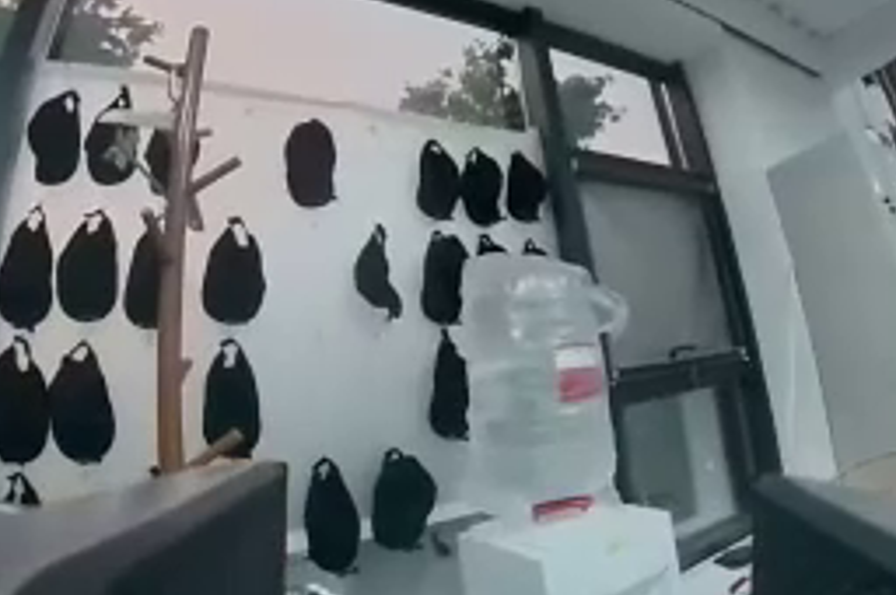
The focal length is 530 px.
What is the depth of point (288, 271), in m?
1.327
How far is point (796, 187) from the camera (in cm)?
205.1
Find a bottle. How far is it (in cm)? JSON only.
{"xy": [533, 323], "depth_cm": 92.8}
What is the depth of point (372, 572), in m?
1.174
